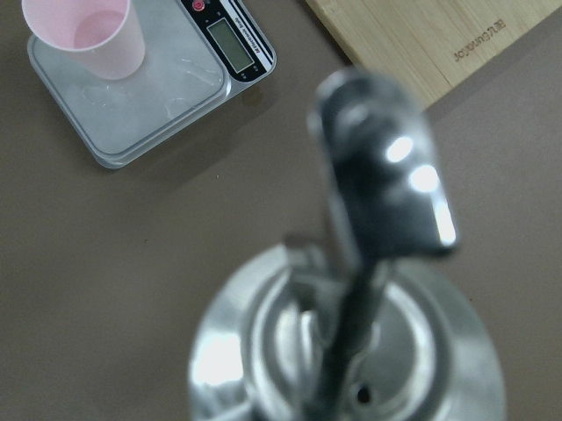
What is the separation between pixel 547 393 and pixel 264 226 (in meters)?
0.36

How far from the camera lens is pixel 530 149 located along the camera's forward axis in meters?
0.45

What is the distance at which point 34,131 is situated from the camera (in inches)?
15.90

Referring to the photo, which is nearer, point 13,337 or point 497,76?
point 13,337

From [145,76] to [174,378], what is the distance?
295 mm

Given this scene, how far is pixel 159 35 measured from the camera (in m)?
0.38

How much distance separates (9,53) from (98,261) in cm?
22.8

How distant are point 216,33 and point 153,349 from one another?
0.32m

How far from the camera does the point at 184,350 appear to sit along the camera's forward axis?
408 millimetres

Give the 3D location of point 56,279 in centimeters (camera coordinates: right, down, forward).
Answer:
(-22.2, 6.9, 40.0)

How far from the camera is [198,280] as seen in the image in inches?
16.19

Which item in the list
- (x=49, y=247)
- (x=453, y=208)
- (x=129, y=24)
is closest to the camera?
(x=129, y=24)

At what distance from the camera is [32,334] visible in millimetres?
396

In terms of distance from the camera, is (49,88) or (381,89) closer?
(49,88)

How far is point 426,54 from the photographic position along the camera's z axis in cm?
42.3

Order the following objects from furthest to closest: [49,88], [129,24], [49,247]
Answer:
[49,247] > [49,88] > [129,24]

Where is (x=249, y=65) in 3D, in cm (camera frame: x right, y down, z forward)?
(-3.2, -14.3, 40.3)

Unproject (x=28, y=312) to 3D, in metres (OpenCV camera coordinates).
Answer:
(-0.248, 0.101, 0.396)

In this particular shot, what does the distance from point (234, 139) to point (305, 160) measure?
0.08 meters

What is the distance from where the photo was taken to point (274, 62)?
405 mm

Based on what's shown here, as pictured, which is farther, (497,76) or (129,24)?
(497,76)

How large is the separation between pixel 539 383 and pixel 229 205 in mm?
384

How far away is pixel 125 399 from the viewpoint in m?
0.40
